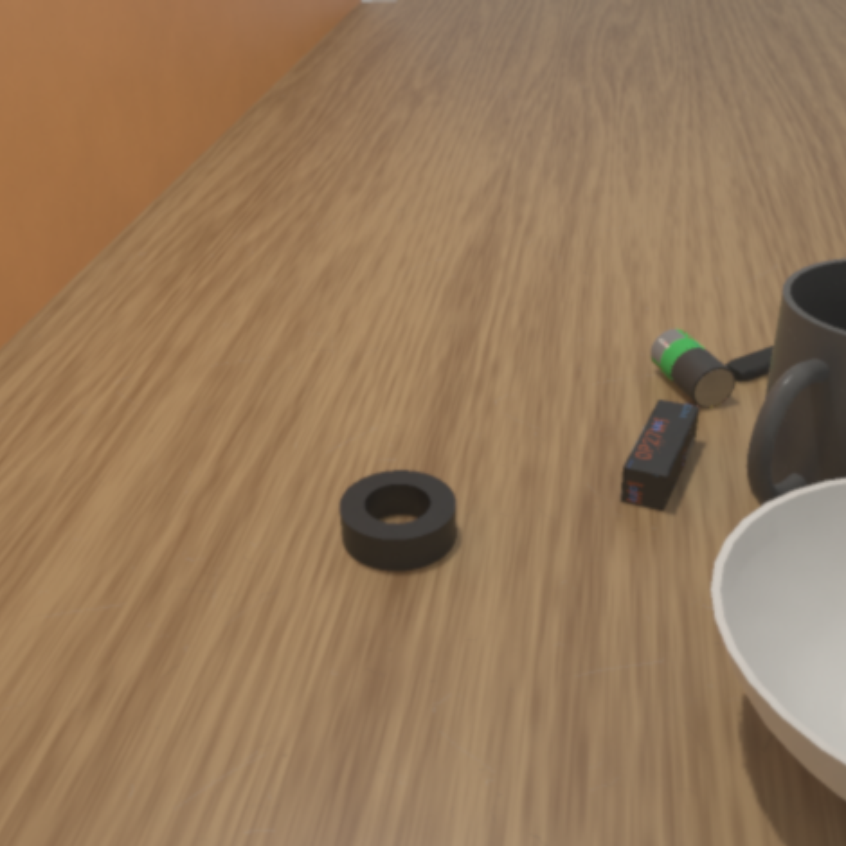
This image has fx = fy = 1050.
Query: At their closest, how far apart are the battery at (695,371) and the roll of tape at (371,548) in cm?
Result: 16.4 cm
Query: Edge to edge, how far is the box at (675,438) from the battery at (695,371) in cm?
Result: 2.9 cm
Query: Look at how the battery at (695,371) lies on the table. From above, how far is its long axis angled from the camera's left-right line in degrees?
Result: 73 deg
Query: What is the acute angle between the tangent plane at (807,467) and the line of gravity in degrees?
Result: 1 deg
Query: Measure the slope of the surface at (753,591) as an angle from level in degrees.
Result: 60 deg
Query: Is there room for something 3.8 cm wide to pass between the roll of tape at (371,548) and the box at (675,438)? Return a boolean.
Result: true
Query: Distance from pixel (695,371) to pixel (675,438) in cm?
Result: 7.1 cm
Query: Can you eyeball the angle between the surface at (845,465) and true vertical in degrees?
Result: 0 deg
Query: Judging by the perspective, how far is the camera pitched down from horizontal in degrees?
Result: 32 deg
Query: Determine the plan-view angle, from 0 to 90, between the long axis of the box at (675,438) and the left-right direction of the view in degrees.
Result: 66 deg
